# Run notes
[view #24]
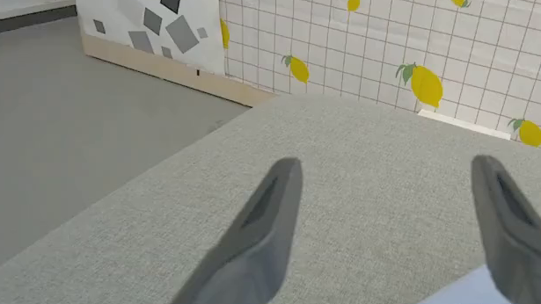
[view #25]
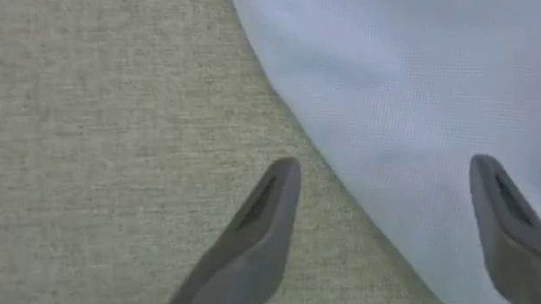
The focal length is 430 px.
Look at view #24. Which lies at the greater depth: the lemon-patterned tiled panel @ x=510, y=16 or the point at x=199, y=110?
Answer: the point at x=199, y=110
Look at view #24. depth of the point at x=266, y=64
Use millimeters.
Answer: about 1161 mm
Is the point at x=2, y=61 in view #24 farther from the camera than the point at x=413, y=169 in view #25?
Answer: yes
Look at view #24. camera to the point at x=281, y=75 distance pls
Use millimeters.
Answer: about 1152 mm
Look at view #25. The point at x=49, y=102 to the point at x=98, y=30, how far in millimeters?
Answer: about 26 mm
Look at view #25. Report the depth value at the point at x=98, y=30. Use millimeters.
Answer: about 144 mm
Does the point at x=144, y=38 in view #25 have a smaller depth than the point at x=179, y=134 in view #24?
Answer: yes
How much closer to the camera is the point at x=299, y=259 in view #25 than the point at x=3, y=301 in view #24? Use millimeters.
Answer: 152 mm
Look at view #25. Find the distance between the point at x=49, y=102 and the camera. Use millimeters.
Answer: about 147 mm
